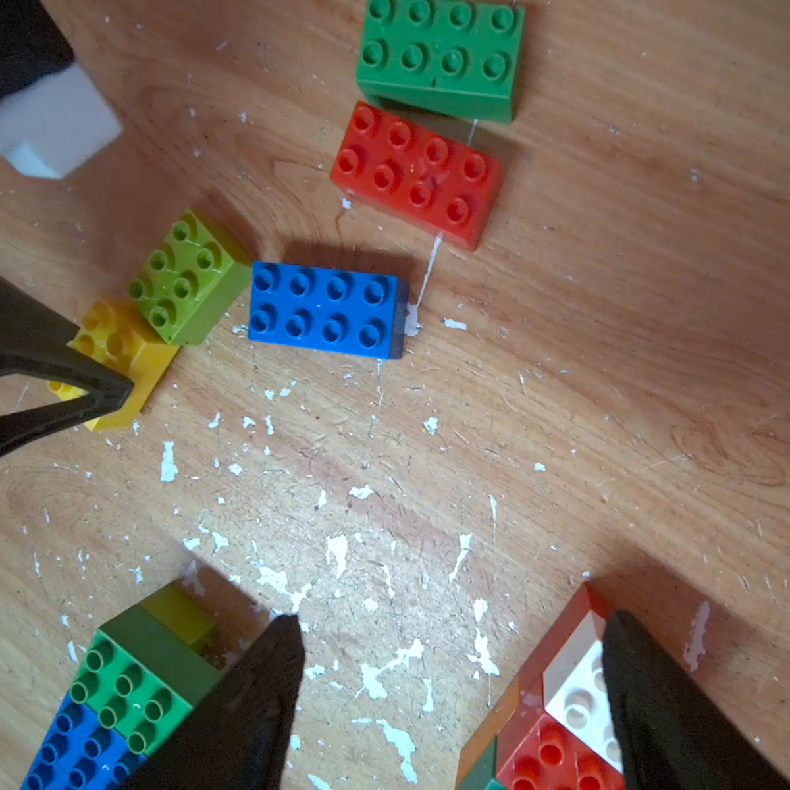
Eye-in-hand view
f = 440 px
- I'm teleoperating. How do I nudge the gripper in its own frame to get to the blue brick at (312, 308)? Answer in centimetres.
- Move the gripper 6.3 centimetres left, 3.1 centimetres up and 12.0 centimetres forward.
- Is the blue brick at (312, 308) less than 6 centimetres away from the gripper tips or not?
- Nope
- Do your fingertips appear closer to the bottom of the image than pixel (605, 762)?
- Nope.
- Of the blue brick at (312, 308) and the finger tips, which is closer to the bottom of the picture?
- The finger tips are nearer the bottom of the picture than the blue brick at (312, 308).
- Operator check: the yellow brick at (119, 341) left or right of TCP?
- Looks like left.
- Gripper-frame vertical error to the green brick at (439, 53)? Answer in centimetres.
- Shift 11.9 centimetres up.
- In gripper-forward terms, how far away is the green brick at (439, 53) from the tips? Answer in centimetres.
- 14.8 centimetres ahead.
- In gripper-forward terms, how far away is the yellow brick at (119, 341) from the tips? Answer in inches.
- I'd say 5.0 inches.
